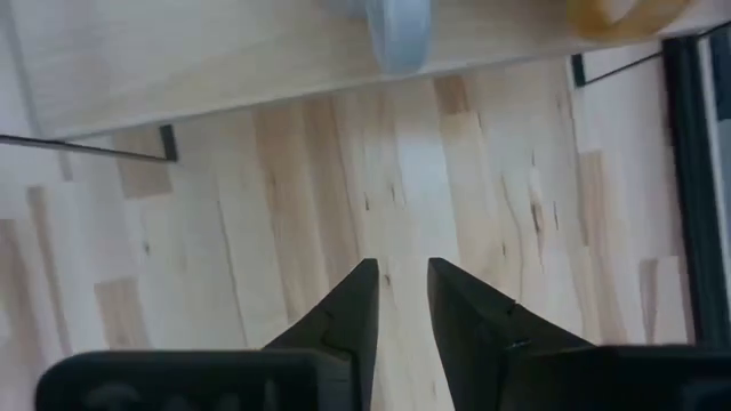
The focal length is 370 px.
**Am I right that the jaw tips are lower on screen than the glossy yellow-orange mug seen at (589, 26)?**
Yes.

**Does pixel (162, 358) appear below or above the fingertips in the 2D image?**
In the 2D image, pixel (162, 358) is below the fingertips.

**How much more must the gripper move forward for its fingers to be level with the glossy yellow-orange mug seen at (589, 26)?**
10.1 cm.

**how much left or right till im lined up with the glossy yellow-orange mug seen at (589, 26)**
Maybe 9.8 cm right.

